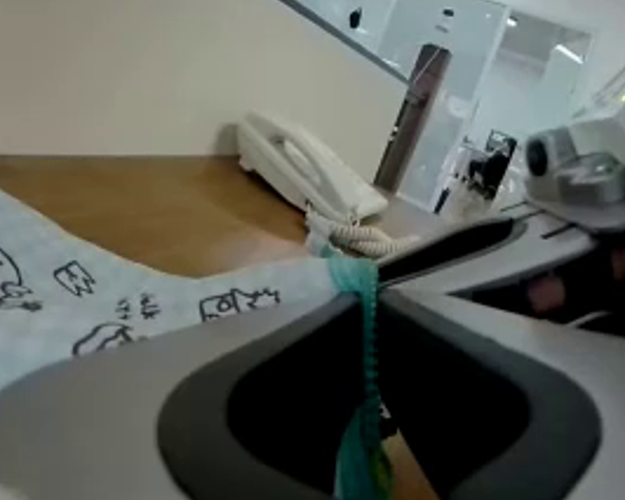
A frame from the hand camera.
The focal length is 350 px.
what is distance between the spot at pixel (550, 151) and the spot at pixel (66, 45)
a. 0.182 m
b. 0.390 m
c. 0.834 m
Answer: b. 0.390 m
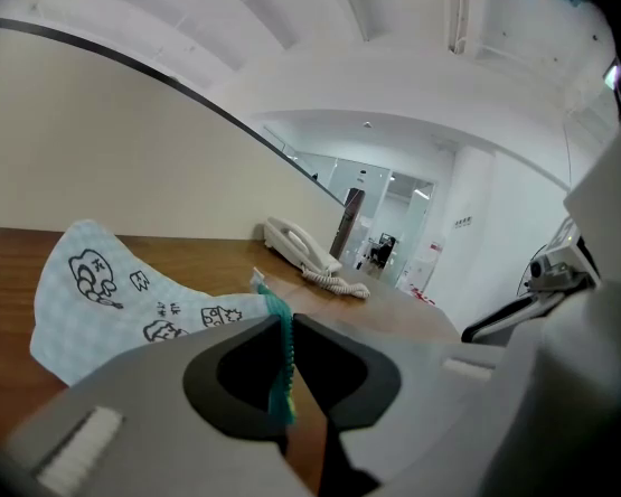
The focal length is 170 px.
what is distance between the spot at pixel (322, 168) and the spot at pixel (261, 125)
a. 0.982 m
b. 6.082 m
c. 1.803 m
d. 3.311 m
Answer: c. 1.803 m
